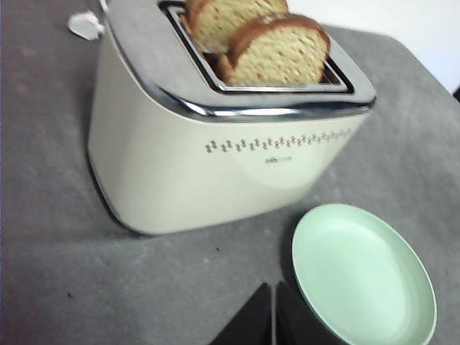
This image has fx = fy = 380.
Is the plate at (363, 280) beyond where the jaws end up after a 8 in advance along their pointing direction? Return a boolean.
True
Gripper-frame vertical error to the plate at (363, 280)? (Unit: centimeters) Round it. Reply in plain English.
The up/down offset of the plate at (363, 280) from the tool axis, in the gripper's frame, is 19 cm down.
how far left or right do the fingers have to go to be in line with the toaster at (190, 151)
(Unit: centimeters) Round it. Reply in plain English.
Measured sideways from the fingers, the position of the toaster at (190, 151) is 6 cm to the left.
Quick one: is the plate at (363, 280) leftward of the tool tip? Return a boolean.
False
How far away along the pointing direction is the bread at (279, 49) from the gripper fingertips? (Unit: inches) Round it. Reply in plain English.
In the gripper's forward direction, the gap from the tips to the bread at (279, 49) measures 9 in.
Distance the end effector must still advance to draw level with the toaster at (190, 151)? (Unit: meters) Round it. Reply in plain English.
The approach depth from the fingertips to the toaster at (190, 151) is about 0.18 m.
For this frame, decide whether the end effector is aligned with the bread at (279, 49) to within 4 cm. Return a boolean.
False
